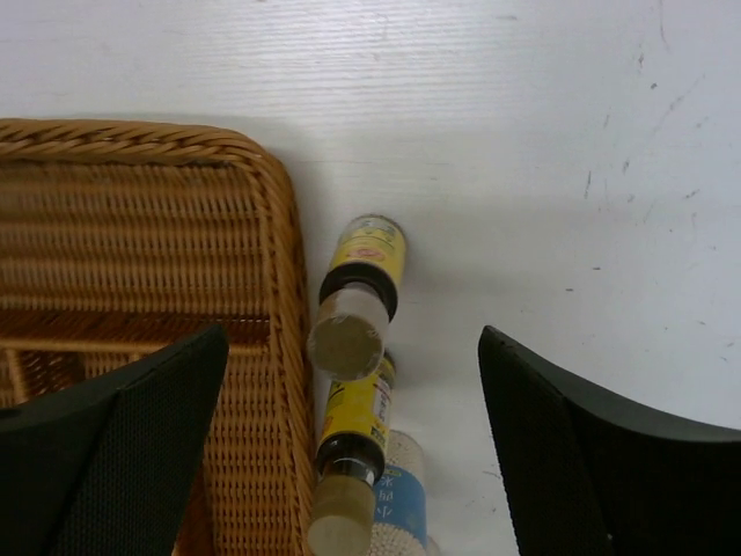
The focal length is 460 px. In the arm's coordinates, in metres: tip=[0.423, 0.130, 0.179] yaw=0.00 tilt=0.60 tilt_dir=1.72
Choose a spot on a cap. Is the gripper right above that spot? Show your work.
Cap: at (343, 510)
Spot straight below the gripper: (357, 320)
Offset right in the picture ≈ -0.007 m
Offset up in the picture ≈ -0.090 m
Picture right, in the arm's axes = (cos(yaw), sin(yaw)) = (cos(0.00), sin(0.00)) = (1.000, 0.000)
Picture up, in the arm's axes = (-sin(yaw), cos(yaw)) = (0.000, 1.000)
Move = offset right × picture right + offset up × picture up = -0.007 × (1.000, 0.000) + (-0.090) × (0.000, 1.000) = (-0.007, -0.090) m
New position = tip + move = (0.423, 0.130) + (-0.007, -0.090) = (0.416, 0.040) m
Distance to move = √((-0.007)² + (-0.090)²) = 0.090 m
Lined up (within 0.02 m)? 0.090 ≥ 0.02, so no
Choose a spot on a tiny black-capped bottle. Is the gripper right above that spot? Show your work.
Tiny black-capped bottle: at (351, 454)
Spot straight below the gripper: (357, 320)
Offset right in the picture ≈ -0.008 m
Offset up in the picture ≈ -0.086 m
Picture right, in the arm's axes = (cos(yaw), sin(yaw)) = (cos(0.00), sin(0.00)) = (1.000, 0.000)
Picture up, in the arm's axes = (-sin(yaw), cos(yaw)) = (0.000, 1.000)
Move = offset right × picture right + offset up × picture up = -0.008 × (1.000, 0.000) + (-0.086) × (0.000, 1.000) = (-0.008, -0.086) m
New position = tip + move = (0.423, 0.130) + (-0.008, -0.086) = (0.415, 0.044) m
Distance to move = √((-0.008)² + (-0.086)²) = 0.086 m
Lined up (within 0.02 m)? 0.086 ≥ 0.02, so no
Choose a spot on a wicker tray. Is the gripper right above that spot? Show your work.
Wicker tray: at (145, 232)
Spot straight below the gripper: (357, 320)
Offset right in the picture ≈ -0.162 m
Offset up in the picture ≈ 0.003 m
Picture right, in the arm's axes = (cos(yaw), sin(yaw)) = (cos(0.00), sin(0.00)) = (1.000, 0.000)
Picture up, in the arm's axes = (-sin(yaw), cos(yaw)) = (0.000, 1.000)
Move = offset right × picture right + offset up × picture up = -0.162 × (1.000, 0.000) + 0.003 × (0.000, 1.000) = (-0.162, 0.003) m
New position = tip + move = (0.423, 0.130) + (-0.162, 0.003) = (0.261, 0.133) m
Distance to move = √((-0.162)² + 0.003²) = 0.162 m
Lined up (within 0.02 m)? 0.162 ≥ 0.02, so no
